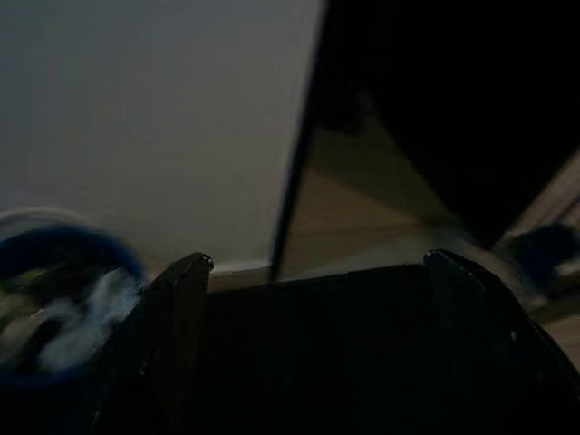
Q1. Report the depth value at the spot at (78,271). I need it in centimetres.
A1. Approximately 69 centimetres.

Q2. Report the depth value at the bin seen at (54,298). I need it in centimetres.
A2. Approximately 64 centimetres.

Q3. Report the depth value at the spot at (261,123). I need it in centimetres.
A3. Approximately 70 centimetres.

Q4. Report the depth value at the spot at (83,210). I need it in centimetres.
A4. Approximately 72 centimetres.

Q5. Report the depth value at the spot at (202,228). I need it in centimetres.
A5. Approximately 85 centimetres.

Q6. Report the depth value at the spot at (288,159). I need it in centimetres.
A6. Approximately 78 centimetres.

